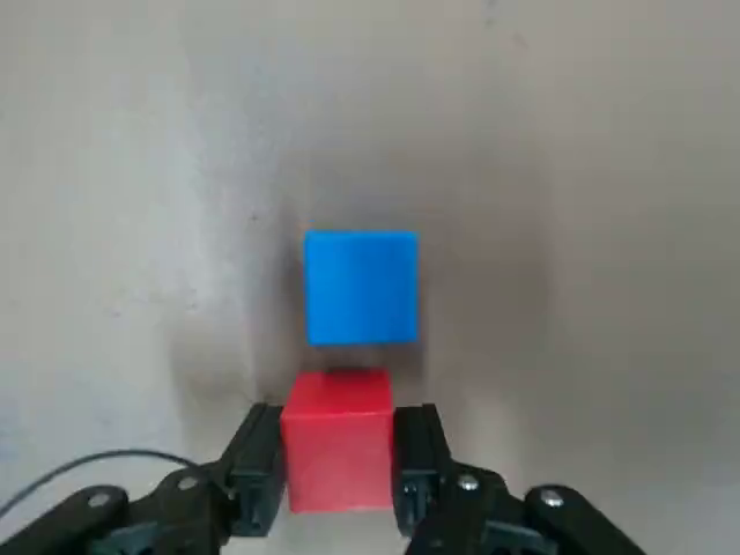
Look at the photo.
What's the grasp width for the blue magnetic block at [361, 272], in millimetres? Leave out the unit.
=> 35
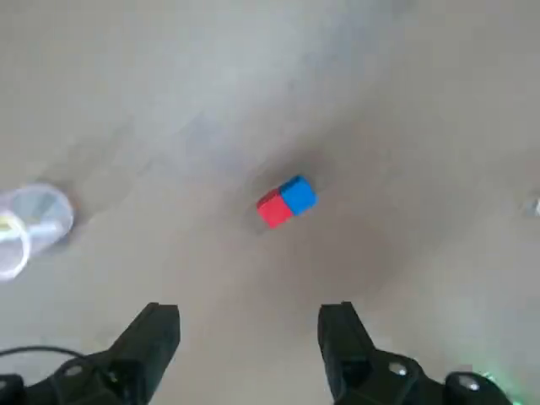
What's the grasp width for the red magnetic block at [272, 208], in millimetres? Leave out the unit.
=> 36
